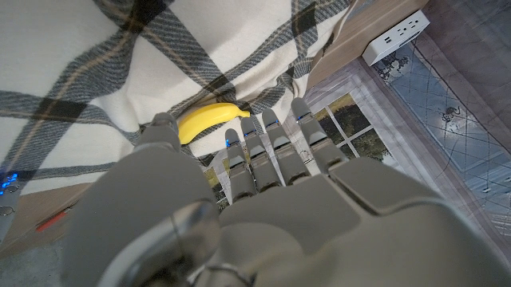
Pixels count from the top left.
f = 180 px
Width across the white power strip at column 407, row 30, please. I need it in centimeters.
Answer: 5.9 cm
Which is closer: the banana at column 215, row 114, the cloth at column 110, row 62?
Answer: The cloth
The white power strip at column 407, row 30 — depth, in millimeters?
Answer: 485 mm
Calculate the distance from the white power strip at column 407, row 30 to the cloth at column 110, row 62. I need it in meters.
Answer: 0.679 m
